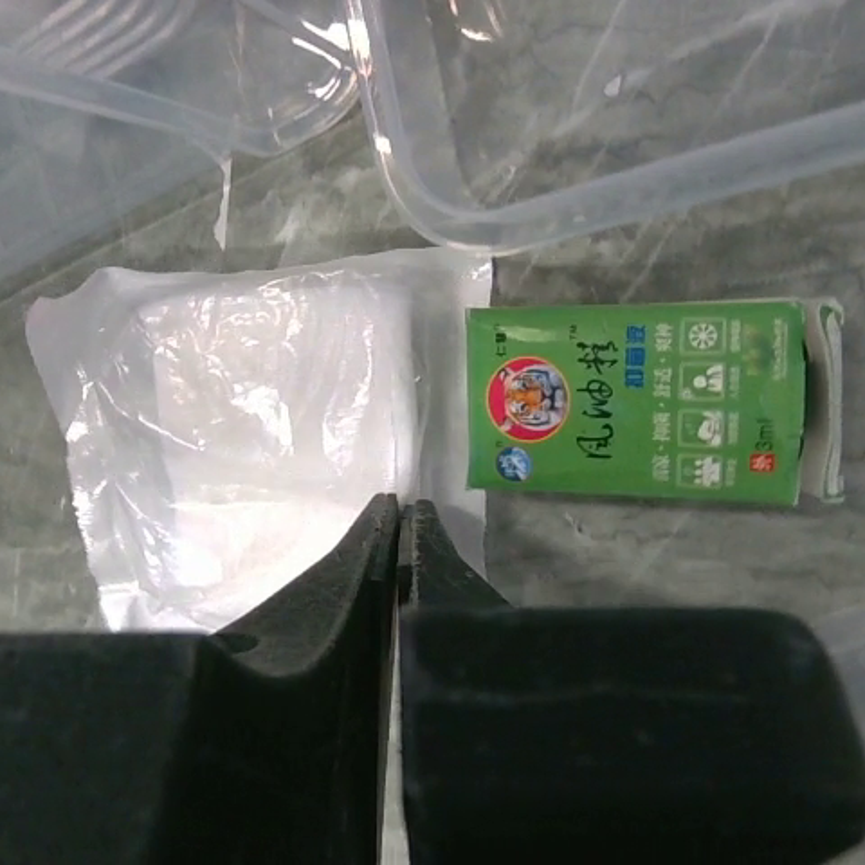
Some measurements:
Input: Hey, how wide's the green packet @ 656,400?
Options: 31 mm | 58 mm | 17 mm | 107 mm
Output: 31 mm
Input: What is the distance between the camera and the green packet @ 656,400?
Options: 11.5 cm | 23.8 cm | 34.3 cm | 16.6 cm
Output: 11.5 cm
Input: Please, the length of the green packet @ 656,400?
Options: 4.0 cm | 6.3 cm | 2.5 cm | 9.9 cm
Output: 6.3 cm
